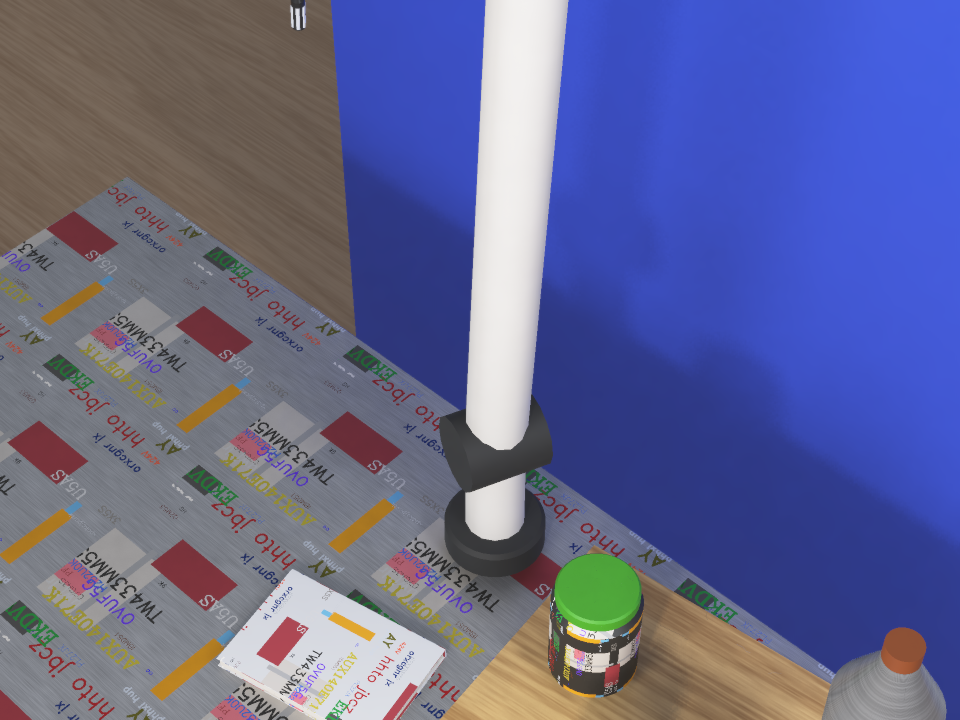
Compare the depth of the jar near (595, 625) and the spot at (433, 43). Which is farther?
the spot at (433, 43)
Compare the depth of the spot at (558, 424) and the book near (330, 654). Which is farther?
the spot at (558, 424)
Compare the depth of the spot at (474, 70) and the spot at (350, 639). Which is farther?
the spot at (474, 70)
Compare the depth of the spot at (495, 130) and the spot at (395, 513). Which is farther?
the spot at (395, 513)
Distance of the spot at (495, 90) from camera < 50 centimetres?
no
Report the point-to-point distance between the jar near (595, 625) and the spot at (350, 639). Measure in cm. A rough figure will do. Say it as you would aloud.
twenty-five centimetres
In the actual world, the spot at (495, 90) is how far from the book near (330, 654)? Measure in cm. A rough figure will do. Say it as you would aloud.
sixty-one centimetres
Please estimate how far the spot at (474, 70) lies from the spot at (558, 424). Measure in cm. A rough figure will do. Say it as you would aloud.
fifty-four centimetres
